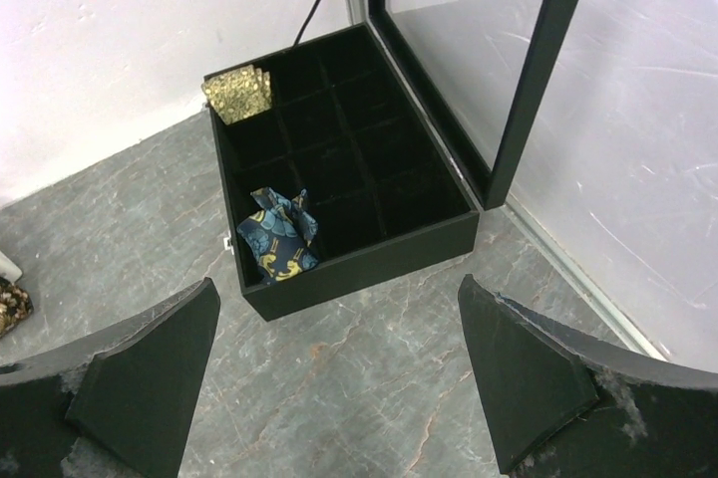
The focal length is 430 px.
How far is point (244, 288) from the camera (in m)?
0.410
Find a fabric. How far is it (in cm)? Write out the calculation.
Location: (277, 231)
Opposite edges: (248, 242), (315, 220)
Size in the image = √((315 - 248)² + (242 - 220)²) = 71 px
Real size ≈ 6.6 cm
Depth = focal length · real size / size in the image = 430 · 6.6 / 71 = 40.0 cm
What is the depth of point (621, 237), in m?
0.405
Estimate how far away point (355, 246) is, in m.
0.479
